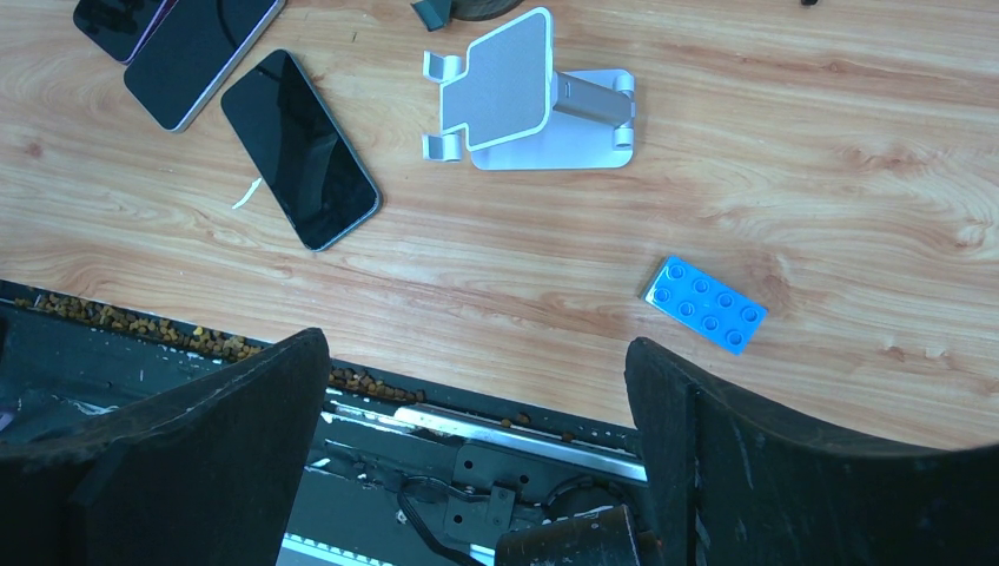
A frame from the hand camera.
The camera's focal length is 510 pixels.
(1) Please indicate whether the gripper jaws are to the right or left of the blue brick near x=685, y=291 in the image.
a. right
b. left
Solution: b
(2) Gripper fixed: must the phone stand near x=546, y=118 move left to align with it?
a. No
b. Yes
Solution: b
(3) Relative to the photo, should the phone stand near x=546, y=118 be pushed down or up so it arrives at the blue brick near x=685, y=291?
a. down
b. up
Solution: a
